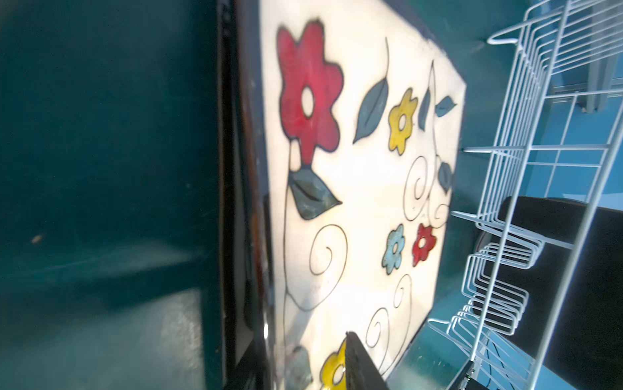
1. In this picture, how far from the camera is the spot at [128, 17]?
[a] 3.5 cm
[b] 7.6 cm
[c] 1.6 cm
[b]
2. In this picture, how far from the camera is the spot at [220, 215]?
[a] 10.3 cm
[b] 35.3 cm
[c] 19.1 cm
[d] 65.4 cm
[a]
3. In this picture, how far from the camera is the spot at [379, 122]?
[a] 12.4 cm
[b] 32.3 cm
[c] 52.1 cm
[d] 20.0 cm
[a]
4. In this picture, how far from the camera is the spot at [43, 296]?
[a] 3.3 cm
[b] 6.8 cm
[b]
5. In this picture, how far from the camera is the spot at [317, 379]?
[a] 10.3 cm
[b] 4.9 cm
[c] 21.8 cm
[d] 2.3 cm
[a]
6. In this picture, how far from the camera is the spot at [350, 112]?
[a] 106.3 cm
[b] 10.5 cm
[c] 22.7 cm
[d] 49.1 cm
[b]
